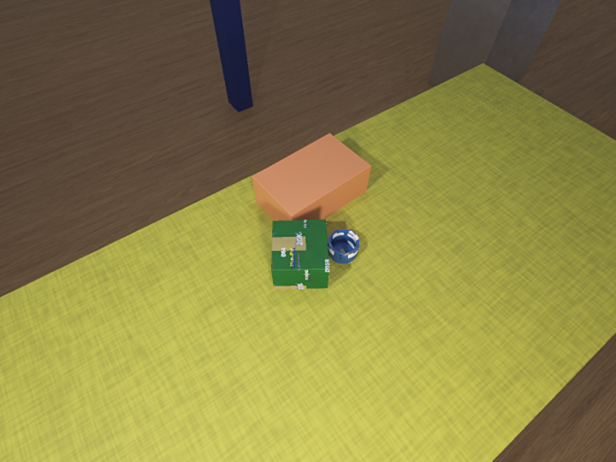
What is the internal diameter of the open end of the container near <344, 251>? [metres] 0.042
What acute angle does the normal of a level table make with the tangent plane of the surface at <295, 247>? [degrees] 90
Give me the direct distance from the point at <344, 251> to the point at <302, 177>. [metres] 0.144
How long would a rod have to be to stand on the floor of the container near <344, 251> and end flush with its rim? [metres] 0.024
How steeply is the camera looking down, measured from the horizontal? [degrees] 55
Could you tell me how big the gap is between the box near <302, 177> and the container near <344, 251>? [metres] 0.044
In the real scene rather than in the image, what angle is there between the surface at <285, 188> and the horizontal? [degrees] 0
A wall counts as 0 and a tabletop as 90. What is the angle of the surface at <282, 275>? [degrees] 0
